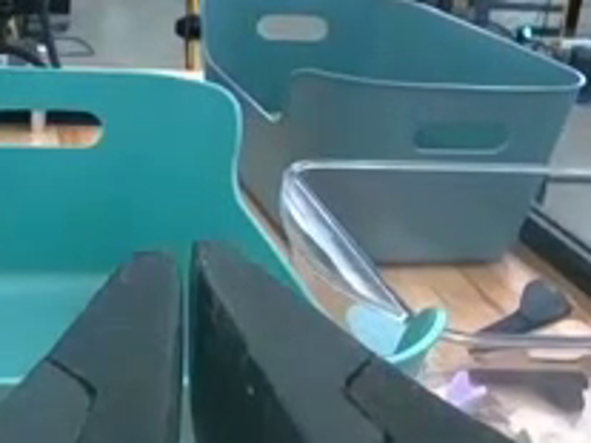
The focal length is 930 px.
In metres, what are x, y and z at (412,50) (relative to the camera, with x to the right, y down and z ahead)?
(0.087, -0.133, 0.738)

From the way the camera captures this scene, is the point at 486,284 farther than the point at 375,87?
Yes

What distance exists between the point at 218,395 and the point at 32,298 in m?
0.405

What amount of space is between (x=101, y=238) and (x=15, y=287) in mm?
52

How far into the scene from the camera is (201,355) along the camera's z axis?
0.305ft

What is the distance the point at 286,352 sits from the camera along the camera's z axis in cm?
7.8

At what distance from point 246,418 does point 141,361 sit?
0.042 feet

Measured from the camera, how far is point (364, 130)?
20.94 inches

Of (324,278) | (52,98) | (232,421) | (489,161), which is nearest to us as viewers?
(232,421)

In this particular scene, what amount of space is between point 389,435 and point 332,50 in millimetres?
726

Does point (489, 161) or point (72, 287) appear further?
point (489, 161)

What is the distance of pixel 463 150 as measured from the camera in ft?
1.851

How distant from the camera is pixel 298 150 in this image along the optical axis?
55.1 centimetres

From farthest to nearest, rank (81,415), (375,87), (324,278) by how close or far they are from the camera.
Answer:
(375,87)
(324,278)
(81,415)

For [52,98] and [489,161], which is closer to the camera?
[52,98]

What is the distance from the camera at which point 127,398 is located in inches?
2.63

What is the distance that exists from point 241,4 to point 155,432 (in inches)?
27.32

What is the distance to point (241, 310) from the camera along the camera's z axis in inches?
3.39

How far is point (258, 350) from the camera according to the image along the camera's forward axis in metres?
0.079

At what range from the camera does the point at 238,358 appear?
0.271ft

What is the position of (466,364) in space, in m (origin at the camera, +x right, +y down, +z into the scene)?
(0.079, 0.067, 0.481)

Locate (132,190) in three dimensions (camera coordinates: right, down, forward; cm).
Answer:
(-8.5, -1.6, 48.0)
